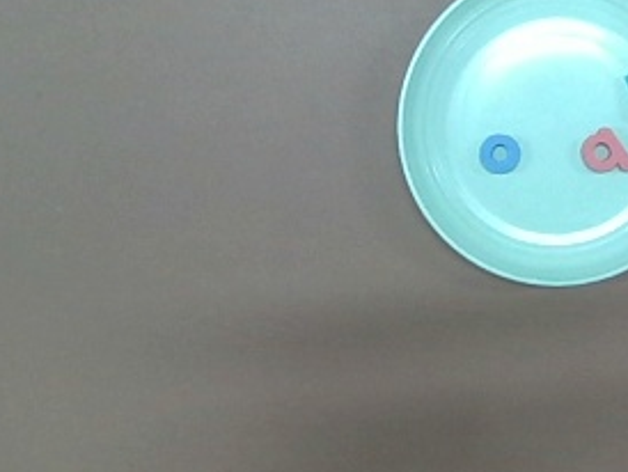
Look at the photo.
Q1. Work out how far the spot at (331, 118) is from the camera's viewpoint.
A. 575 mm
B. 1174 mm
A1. A

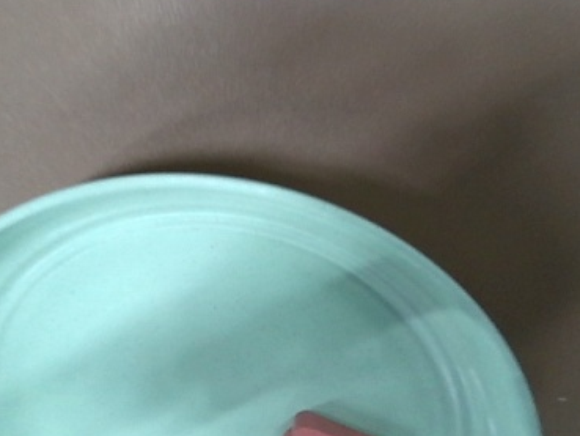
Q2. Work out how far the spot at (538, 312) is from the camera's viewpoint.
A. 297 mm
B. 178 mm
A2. B

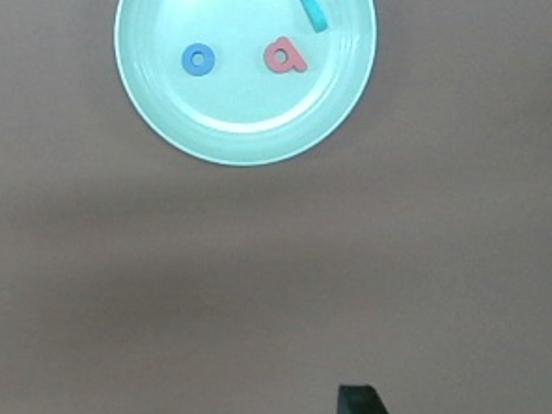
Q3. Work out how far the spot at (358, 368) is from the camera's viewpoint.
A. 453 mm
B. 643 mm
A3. B

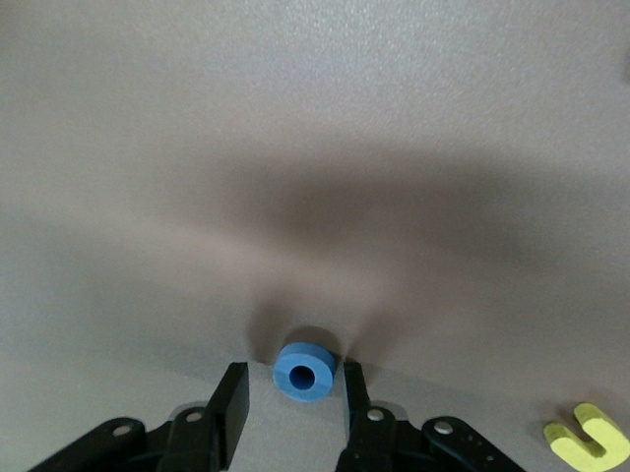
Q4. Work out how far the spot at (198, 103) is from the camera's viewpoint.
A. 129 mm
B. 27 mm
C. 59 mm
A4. A

